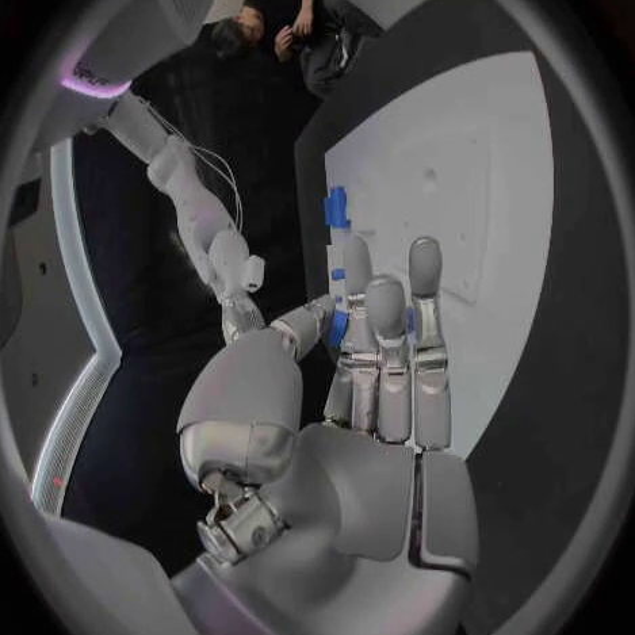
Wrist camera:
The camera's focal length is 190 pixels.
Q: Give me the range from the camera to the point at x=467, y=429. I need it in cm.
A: 13.7 cm.
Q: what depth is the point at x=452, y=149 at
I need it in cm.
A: 10.1 cm.
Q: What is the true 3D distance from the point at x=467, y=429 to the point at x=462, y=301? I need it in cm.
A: 10.8 cm.
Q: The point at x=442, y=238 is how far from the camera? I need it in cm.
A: 13.8 cm.
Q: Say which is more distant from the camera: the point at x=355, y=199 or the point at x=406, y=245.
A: The point at x=355, y=199.
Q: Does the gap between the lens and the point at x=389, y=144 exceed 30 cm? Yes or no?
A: No.
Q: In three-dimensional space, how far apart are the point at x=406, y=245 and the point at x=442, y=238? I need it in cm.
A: 5.1 cm.
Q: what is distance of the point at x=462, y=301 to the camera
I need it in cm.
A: 13.5 cm.
